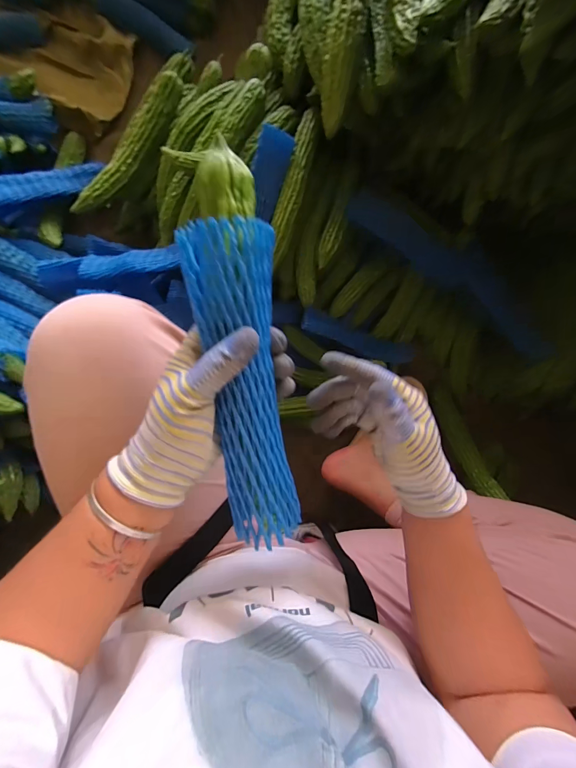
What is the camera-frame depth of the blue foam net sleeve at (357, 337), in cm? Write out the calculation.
Edge pixels: (302, 317), (409, 361)
Real size parallel to the image plane ≈ 22.2 cm
Size in the image = sqrt((409 - 302)^2 + (361 - 317)^2) = 116 px
Focal length ≈ 340 px
Distance from the camera = focal length * real size / size in the image = 340 * 22.2 / 116 = 65.1 cm
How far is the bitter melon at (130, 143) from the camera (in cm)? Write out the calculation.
Edge pixels: (173, 71), (80, 213)
Real size parallel to the image plane ≈ 29.6 cm
Size in the image = sqrt((173 - 80)^2 + (213 - 71)^2) = 170 px
Distance from the camera = focal length * real size / size in the image = 340 * 29.6 / 170 = 59.2 cm
